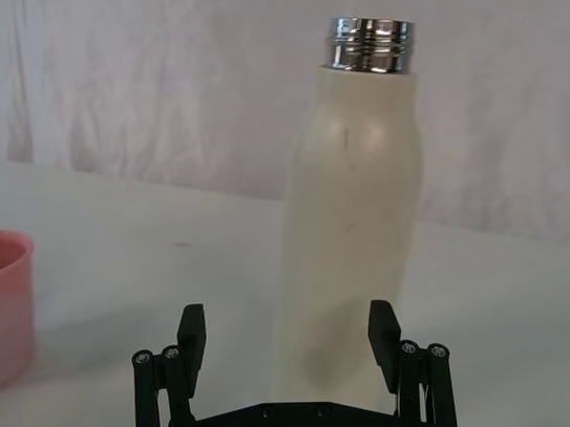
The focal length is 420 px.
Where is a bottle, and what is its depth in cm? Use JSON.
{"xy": [353, 198], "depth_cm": 17.9}
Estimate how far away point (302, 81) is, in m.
0.589
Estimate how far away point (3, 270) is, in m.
0.234
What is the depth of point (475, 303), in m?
0.374
